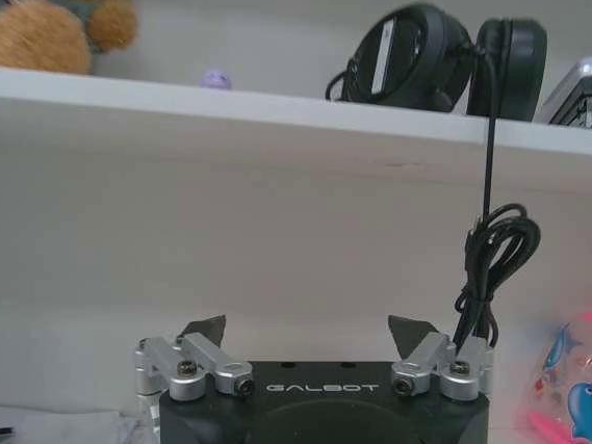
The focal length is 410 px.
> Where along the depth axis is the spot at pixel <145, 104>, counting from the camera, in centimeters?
26.0 centimeters.
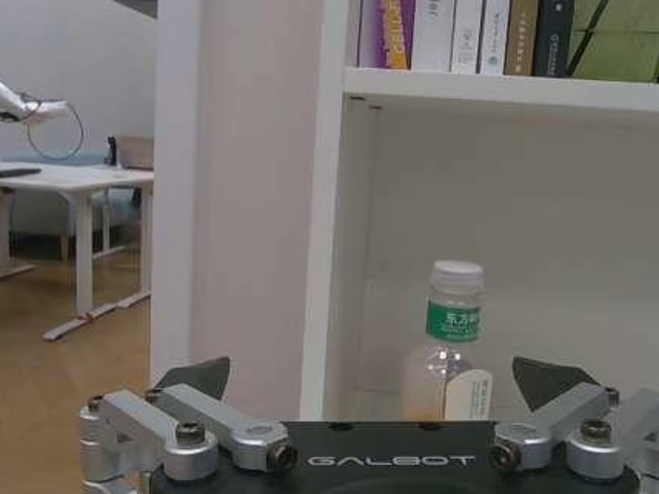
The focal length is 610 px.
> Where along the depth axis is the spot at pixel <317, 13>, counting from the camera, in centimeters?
66.1 centimeters.
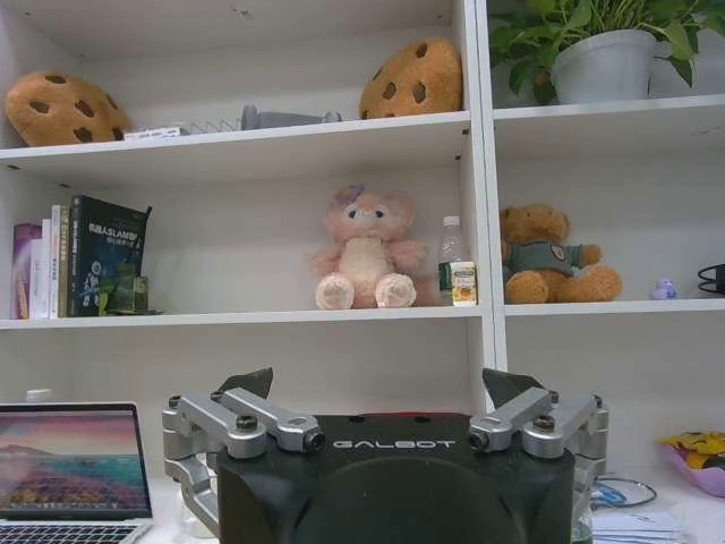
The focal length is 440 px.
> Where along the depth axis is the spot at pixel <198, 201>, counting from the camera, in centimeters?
108.8 centimeters.
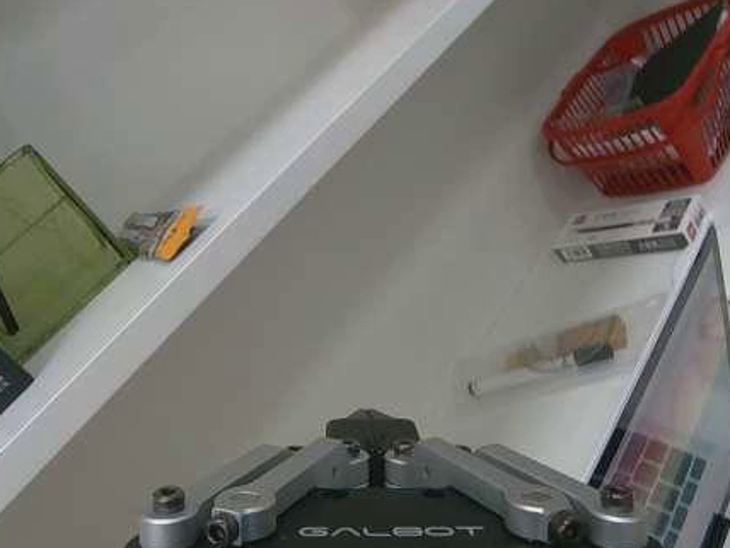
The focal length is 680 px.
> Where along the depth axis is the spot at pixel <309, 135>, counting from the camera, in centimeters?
35.9 centimeters.
